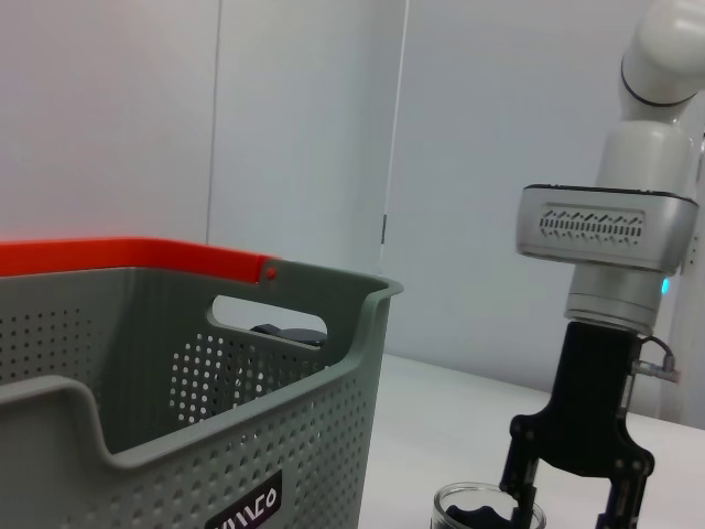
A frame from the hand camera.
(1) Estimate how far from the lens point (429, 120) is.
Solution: 94.7 centimetres
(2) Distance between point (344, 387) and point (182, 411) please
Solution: 22.1 centimetres
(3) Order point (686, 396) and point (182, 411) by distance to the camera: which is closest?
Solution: point (182, 411)
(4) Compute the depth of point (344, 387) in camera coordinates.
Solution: 39.0 centimetres
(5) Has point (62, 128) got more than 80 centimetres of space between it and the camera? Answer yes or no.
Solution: no
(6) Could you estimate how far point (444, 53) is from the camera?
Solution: 92.9 centimetres
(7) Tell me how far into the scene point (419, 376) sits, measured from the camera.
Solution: 91.1 centimetres
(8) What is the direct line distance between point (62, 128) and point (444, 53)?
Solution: 58.4 centimetres
